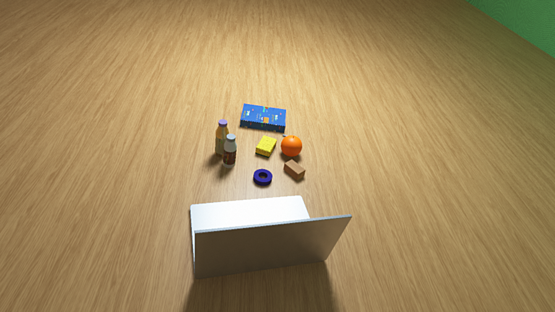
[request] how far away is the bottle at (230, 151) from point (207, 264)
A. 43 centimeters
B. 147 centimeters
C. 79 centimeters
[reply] A
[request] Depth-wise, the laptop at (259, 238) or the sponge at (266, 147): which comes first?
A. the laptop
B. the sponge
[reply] A
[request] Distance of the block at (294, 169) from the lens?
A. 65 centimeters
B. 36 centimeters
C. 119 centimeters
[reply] C
